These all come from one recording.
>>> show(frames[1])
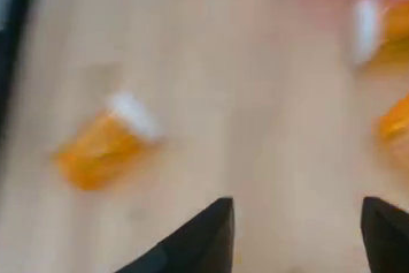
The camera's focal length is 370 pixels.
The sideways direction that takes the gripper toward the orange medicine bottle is left.
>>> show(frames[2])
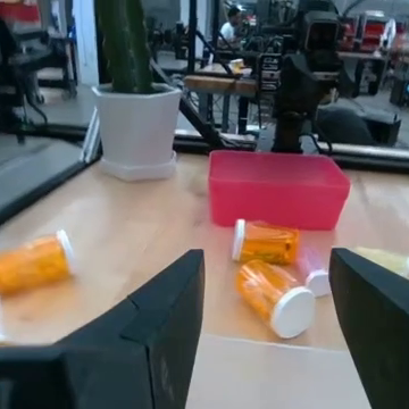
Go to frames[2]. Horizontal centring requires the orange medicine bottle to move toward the left.
